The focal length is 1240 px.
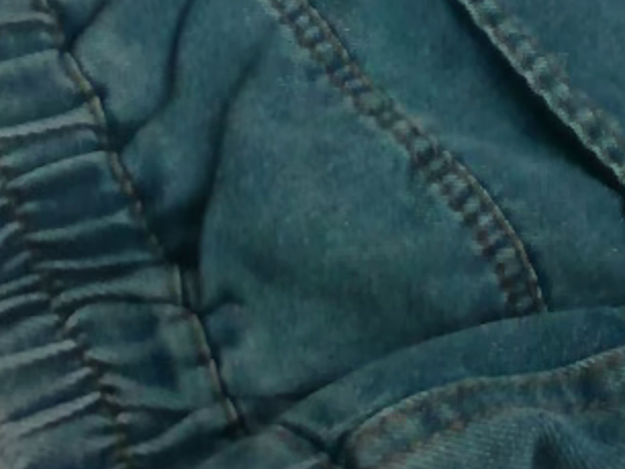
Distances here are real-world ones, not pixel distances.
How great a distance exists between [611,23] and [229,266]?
0.13 m

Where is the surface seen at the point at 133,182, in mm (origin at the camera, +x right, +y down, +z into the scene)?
(-41, -12, 286)

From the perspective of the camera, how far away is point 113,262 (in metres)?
0.28

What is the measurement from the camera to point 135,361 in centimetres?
27.4

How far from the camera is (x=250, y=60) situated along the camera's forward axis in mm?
307

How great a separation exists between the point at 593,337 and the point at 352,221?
6.1 centimetres

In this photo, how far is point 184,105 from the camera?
0.975 feet

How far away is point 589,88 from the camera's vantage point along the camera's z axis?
329mm

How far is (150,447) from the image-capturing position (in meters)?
0.27

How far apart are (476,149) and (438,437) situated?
8.4 centimetres

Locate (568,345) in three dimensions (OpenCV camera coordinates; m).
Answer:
(0.055, 0.024, 0.268)

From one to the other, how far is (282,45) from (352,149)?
35 mm

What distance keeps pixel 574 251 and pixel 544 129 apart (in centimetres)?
3.9

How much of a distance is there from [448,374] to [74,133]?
101mm

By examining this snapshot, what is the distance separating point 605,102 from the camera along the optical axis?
0.33 m

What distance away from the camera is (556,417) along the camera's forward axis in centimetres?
25.6

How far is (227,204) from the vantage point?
28.6 centimetres

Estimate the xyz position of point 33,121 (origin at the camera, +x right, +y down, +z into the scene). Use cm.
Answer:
(-6.4, -2.6, 28.5)
